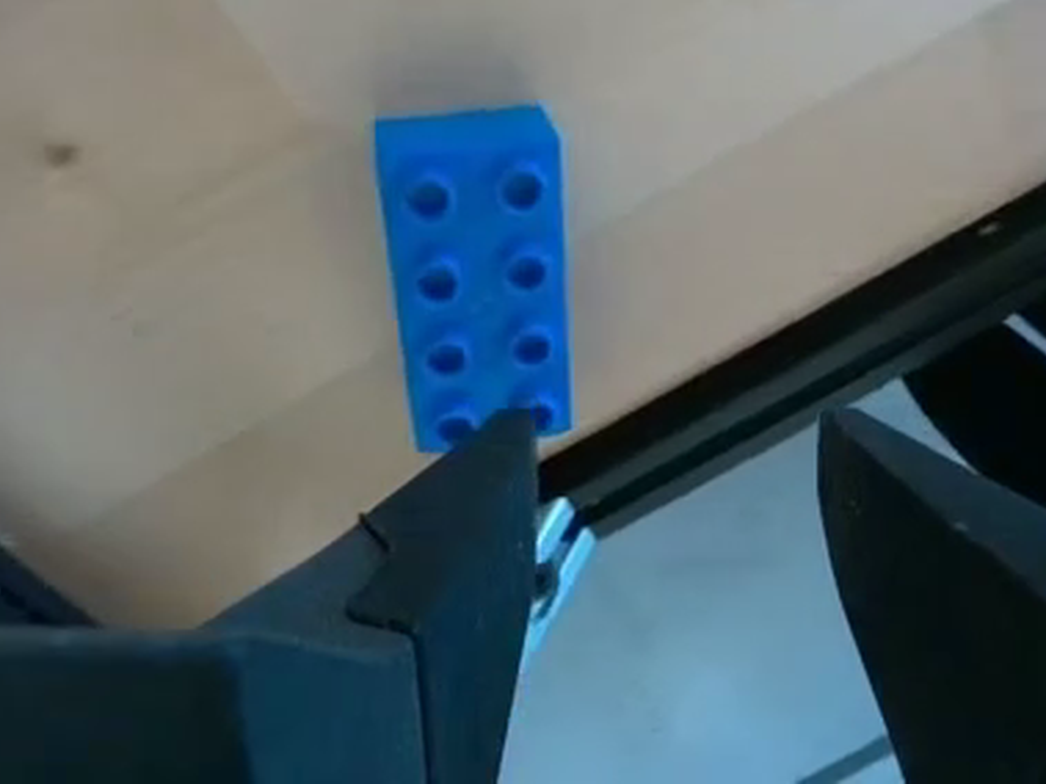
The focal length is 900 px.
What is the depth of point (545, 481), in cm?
22.1
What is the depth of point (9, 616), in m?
0.198
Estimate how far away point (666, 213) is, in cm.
19.1
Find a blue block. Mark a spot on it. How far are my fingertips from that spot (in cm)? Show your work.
Where the fingertips would meet: at (664, 454), depth ~ 11.0 cm
Blue block: at (473, 161), depth ~ 15.6 cm
Ahead = object depth - fingertip depth = 15.6 - 11.0 = 4.6 cm
Right of the fingertips ~ -2.9 cm
Down from the fingertips ~ -4.3 cm
Total distance = sqrt(ahead**2 + right**2 + down**2) = sqrt(4.6**2 + (-2.9)**2 + (-4.3)**2) = 6.9 cm
